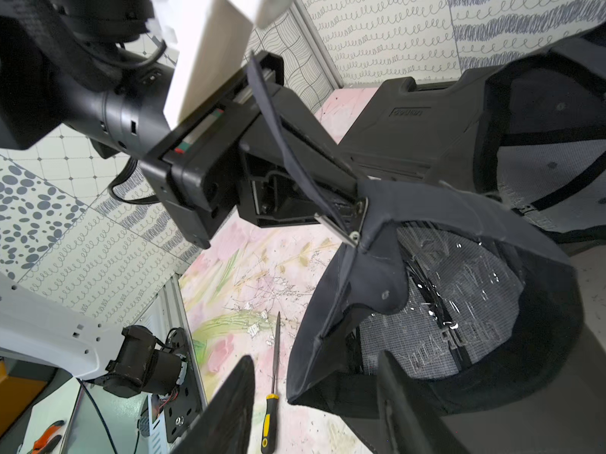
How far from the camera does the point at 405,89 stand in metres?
0.457

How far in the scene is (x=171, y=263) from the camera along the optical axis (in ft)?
2.447

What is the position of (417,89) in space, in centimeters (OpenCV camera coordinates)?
(21.6, -24.0, 46.5)

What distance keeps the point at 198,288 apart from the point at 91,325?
26.8 cm

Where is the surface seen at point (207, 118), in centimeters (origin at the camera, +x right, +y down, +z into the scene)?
(-4.3, -4.6, 11.7)

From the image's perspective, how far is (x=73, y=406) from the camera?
65.5 centimetres

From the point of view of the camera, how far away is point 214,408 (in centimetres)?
7.0

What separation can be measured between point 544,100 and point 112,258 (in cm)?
87.6

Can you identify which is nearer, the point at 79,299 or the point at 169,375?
the point at 169,375

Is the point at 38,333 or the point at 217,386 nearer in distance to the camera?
the point at 38,333

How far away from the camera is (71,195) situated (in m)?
0.575

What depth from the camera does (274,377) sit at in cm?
38.2

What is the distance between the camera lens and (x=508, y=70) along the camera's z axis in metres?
0.271

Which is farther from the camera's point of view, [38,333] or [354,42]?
[354,42]

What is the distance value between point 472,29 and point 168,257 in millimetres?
840

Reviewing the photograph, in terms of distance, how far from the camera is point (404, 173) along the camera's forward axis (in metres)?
0.389

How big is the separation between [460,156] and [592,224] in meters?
0.142

